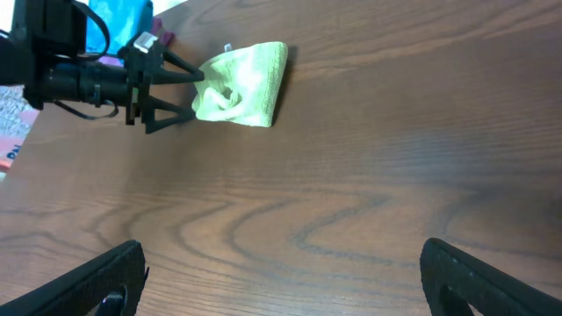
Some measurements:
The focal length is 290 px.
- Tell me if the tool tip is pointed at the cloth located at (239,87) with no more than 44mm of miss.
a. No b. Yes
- a.
